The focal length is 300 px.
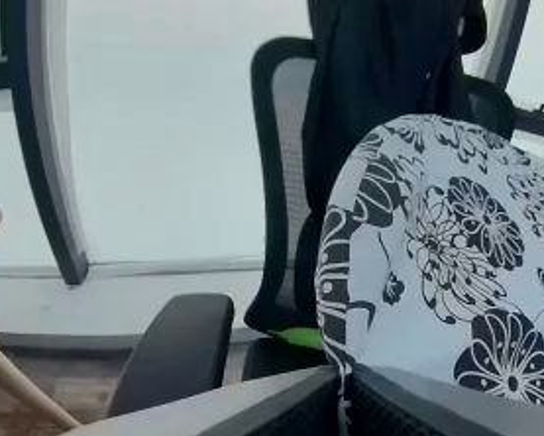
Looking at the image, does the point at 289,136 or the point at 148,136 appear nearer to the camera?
the point at 289,136

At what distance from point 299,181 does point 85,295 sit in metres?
1.075

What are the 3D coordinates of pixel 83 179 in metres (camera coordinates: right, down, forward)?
(-0.699, -0.139, 1.045)

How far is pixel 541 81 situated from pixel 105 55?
70.13 inches

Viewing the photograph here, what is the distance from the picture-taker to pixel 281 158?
1.620ft

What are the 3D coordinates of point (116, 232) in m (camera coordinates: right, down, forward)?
(-0.625, 0.058, 1.169)

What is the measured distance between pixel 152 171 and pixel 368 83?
84.7 centimetres

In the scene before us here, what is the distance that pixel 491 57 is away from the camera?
2.908ft

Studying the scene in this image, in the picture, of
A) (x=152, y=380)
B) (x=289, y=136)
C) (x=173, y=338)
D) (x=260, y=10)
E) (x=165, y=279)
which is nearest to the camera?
(x=152, y=380)

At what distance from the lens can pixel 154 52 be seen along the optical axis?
2.821ft

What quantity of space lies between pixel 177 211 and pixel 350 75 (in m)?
0.880

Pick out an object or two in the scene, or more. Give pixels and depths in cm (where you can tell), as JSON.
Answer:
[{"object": "armrest", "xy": [175, 346], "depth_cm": 25.7}, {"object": "cushion", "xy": [517, 270]}]

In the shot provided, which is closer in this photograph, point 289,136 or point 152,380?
point 152,380

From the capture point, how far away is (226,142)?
1031mm

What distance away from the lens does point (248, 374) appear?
50.5 cm

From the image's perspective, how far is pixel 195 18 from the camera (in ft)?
2.688

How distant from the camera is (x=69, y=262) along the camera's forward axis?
1.104m

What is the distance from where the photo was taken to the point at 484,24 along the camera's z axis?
1.389ft
